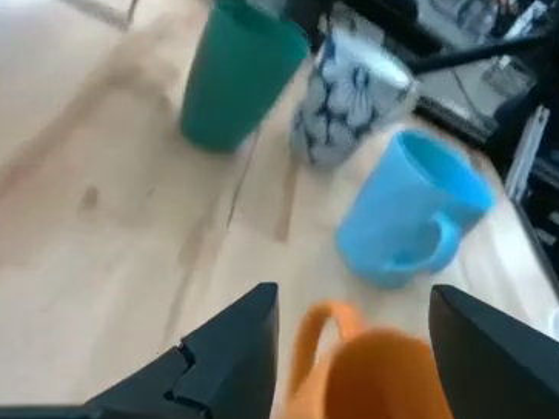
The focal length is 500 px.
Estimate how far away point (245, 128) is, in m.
0.396
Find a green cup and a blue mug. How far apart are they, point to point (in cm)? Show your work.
Green cup: at (253, 48), depth ≈ 34.9 cm
Blue mug: at (424, 199), depth ≈ 33.7 cm
Difference in the image plane ≈ 15.8 cm
Depth difference = 34.9 − 33.7 = 1.2 cm
Straight-line distance = √(difference in the image plane² + depth difference²) = √(15.8² + 1.2²) = 15.8 cm
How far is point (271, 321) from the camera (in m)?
0.091
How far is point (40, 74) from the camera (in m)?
0.298
